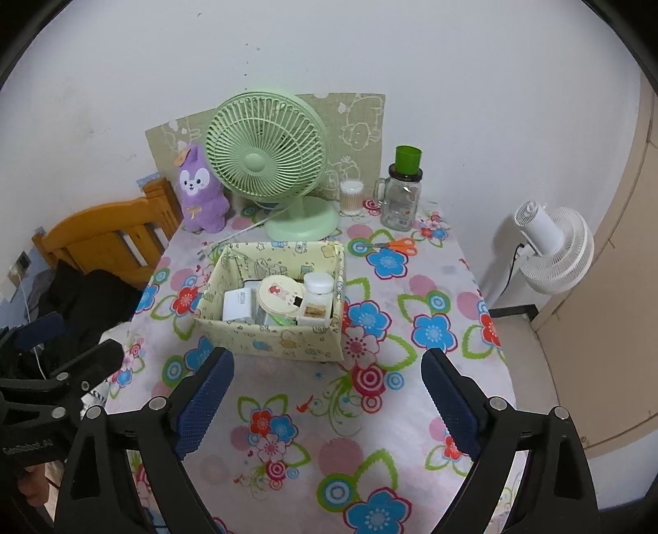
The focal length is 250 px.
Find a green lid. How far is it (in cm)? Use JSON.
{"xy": [407, 156], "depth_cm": 42.3}
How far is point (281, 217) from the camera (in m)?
0.565
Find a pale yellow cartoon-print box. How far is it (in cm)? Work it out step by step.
Pixel: (243, 262)
Edge pixels: (269, 356), (271, 242)
Size in pixels = sqrt((271 - 269)**2 + (356 - 242)**2) = 114 px
Real size ~ 17.5 cm
Depth = focal length * real size / size in pixels = 250 * 17.5 / 114 = 38.4 cm
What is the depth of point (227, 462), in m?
0.262
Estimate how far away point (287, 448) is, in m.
0.280
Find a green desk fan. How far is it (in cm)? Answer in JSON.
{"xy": [266, 141], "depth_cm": 32.2}
